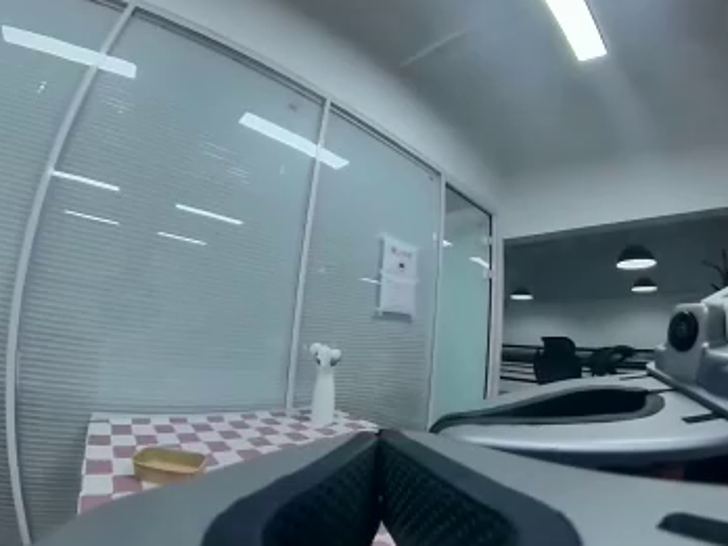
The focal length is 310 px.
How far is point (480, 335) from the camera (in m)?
2.590
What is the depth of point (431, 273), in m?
2.122
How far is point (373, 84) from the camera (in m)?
1.882
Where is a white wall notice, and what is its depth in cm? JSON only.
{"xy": [396, 277], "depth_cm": 188.2}
